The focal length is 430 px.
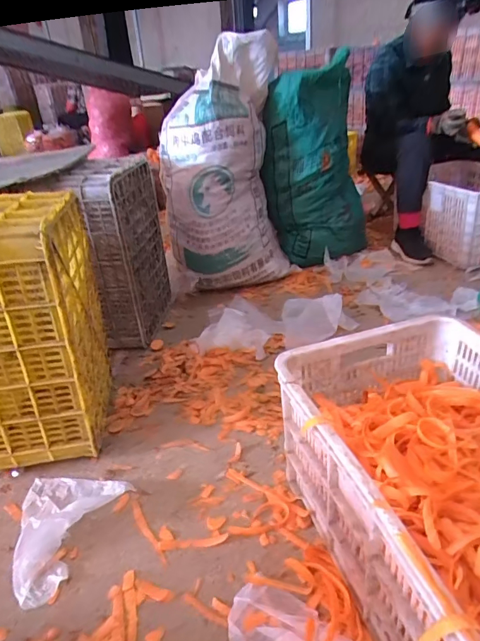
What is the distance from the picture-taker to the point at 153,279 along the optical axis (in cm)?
135.5

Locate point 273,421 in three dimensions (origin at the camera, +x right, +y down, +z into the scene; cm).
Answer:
(7.5, 23.0, 97.3)

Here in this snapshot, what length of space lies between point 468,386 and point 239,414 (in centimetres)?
48.0

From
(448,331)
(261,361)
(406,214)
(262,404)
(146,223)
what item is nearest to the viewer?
(448,331)

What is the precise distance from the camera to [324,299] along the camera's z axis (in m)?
1.279

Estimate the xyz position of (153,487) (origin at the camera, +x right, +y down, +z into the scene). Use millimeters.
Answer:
(-171, 329, 847)

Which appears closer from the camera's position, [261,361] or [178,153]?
[261,361]

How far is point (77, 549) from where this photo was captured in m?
0.744

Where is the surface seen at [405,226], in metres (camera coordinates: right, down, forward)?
(0.667, -0.378, 1.726)

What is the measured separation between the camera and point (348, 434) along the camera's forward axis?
650 millimetres

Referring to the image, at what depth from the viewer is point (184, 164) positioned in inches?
56.13

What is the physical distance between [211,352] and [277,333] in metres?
0.206

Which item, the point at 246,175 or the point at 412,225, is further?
the point at 412,225

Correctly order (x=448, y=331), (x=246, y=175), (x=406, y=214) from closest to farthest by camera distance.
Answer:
1. (x=448, y=331)
2. (x=246, y=175)
3. (x=406, y=214)

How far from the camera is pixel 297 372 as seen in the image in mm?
754

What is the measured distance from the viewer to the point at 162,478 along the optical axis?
86.2 centimetres

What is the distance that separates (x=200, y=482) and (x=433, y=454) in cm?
45.0

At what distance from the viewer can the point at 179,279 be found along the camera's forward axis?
1.530 metres

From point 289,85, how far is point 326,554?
1346mm

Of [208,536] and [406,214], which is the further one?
[406,214]

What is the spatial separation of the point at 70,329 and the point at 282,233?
3.493 feet

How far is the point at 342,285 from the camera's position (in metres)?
1.532

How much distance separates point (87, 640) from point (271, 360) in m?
0.731
